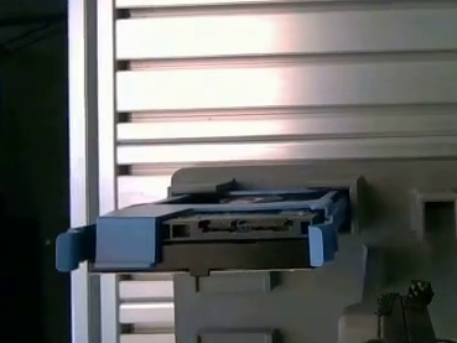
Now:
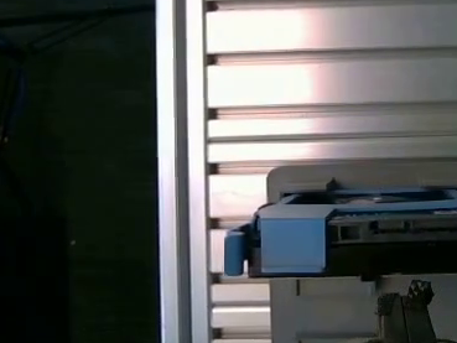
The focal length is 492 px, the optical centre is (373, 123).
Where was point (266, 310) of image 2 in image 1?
[170, 306]
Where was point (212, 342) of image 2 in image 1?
[120, 337]
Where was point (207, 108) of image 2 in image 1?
[116, 111]
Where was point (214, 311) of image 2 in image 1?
[122, 307]
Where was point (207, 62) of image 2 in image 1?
[117, 68]
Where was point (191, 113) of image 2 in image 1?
[101, 116]
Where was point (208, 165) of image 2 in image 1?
[118, 166]
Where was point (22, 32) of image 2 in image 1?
out of view
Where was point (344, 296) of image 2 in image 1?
[243, 293]
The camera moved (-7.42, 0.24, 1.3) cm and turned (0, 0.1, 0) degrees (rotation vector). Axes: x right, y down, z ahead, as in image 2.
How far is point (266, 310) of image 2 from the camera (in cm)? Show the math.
Match in image 1: (170, 306)
Lens distortion: small
Without the rotation = (170, 306) rotated by (0, -0.1, 0) degrees = (169, 306)
Parallax in x = 169 - 266 = -97 px
Pixels from centre = 169 - 373 = -204 px
Depth = (focal length * move right - pixels from centre * move ahead) / parallax = (492 * (-7.42) - (-204) * 1.3) / (-97) = (-3650.64 - (-265.2)) / (-97) = -3385.44 / (-97) = 34.9 cm
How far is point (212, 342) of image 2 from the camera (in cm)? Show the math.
Match in image 1: (120, 337)
Lens distortion: small
Without the rotation = (120, 337) rotated by (0, -0.1, 0) degrees = (119, 337)
Parallax in x = 119 - 212 = -93 px
Pixels from centre = 119 - 373 = -254 px
Depth = (focal length * move right - pixels from centre * move ahead) / parallax = (492 * (-7.42) - (-254) * 1.3) / (-93) = (-3650.64 - (-330.2)) / (-93) = -3320.44 / (-93) = 35.7 cm
